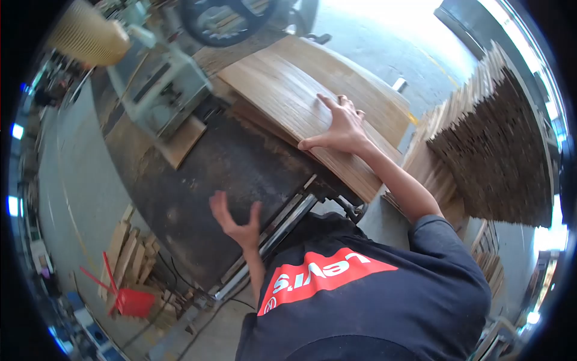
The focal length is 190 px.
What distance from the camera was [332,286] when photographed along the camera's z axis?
0.709 feet

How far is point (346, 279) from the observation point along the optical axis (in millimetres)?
220

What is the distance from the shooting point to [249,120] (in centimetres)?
57.7

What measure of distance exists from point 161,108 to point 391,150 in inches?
25.02

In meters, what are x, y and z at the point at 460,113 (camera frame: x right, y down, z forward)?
(1.024, -0.424, 0.700)

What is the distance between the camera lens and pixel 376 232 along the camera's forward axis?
1.393 m

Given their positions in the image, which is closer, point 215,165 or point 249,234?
point 249,234

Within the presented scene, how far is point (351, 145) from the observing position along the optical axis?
1.060 feet

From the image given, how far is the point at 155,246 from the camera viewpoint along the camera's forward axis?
0.960 m

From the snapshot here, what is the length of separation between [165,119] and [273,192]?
421 mm

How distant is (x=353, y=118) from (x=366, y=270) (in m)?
0.279

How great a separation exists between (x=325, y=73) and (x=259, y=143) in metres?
0.301

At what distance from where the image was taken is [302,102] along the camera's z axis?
1.331 ft

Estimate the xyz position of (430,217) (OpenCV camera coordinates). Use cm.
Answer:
(26.6, 6.6, 27.6)

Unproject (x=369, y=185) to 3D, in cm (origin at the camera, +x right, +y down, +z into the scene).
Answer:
(16.2, 0.4, 36.3)

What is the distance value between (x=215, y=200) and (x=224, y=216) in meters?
0.052

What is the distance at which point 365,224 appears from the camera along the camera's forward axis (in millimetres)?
1357

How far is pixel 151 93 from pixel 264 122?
1.224ft

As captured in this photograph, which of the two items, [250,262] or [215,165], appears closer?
[250,262]

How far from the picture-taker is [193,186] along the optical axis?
1.802ft
